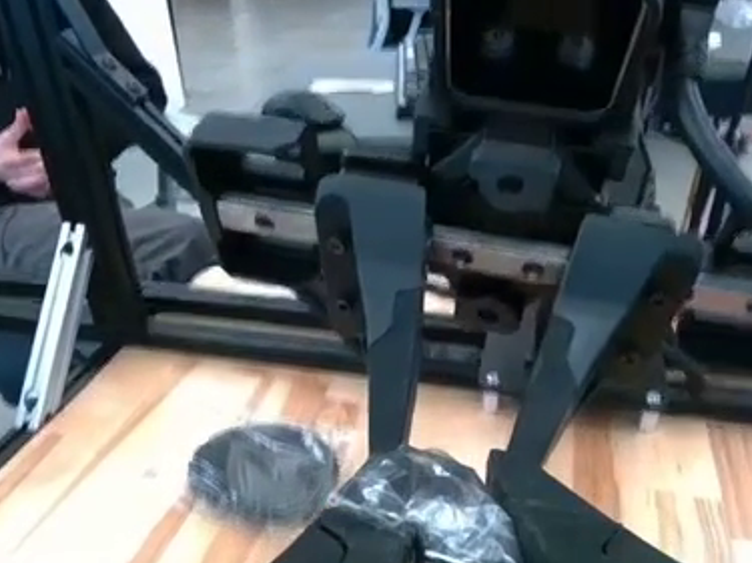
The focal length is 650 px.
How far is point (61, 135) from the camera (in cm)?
43.9
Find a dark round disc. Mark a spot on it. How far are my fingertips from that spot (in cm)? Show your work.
Where the fingertips would meet: pixel (448, 470), depth ~ 10.9 cm
Dark round disc: pixel (261, 467), depth ~ 40.1 cm
Forward = object depth - fingertip depth = 40.1 - 10.9 = 29.2 cm
Right of the fingertips ~ -8.7 cm
Down from the fingertips ~ 4.8 cm
Straight-line distance = sqrt(forward**2 + right**2 + down**2) = sqrt(29.2**2 + (-8.7)**2 + 4.8**2) = 30.8 cm
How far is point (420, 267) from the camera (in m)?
0.16
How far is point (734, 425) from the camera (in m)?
0.44
